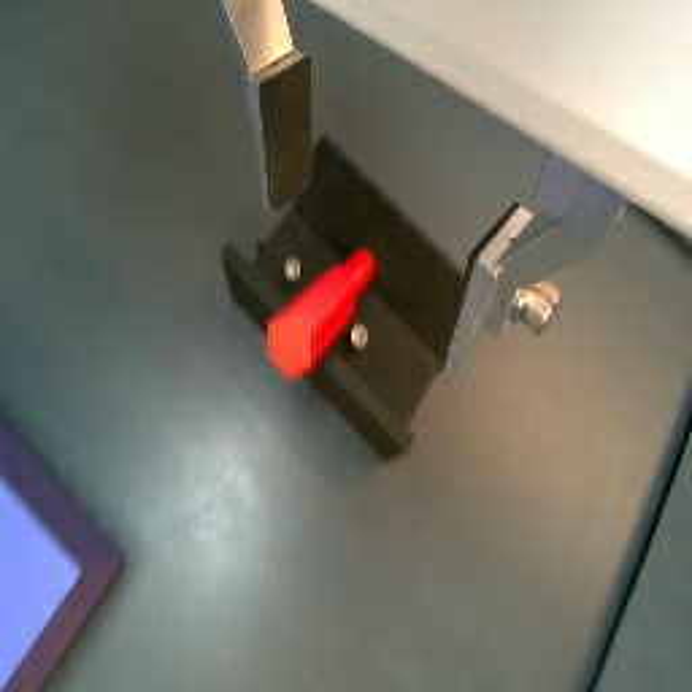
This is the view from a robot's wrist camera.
Query: The spot at (171, 36) or the spot at (633, 658), farther from camera?
Result: The spot at (171, 36).
Query: is the spot at (250, 374) closer than 40 centimetres to the camera
Result: Yes.
Query: For the spot at (225, 666) and the spot at (485, 339), which is farther from the camera?
Result: The spot at (485, 339).
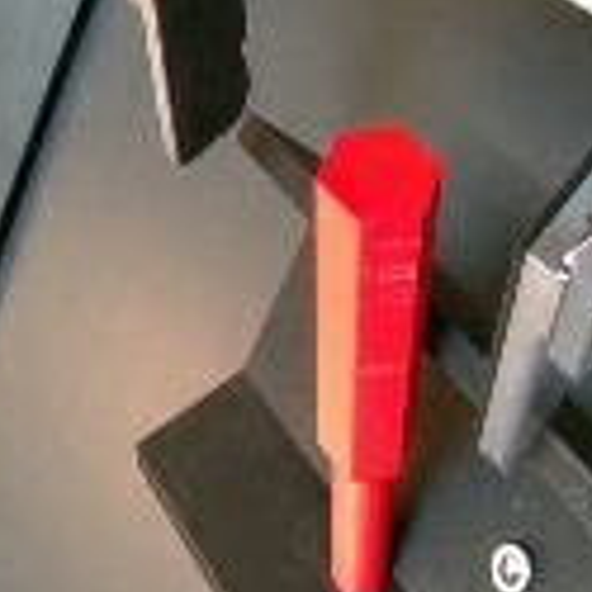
Query: The spot at (291, 352) or the spot at (409, 281), farther from camera?
Result: The spot at (291, 352).
Query: is the spot at (300, 324) closer than 60 centimetres to the camera
Result: Yes.
Query: For the spot at (343, 433) and the spot at (457, 111), which is farther from the camera?
Result: The spot at (457, 111).
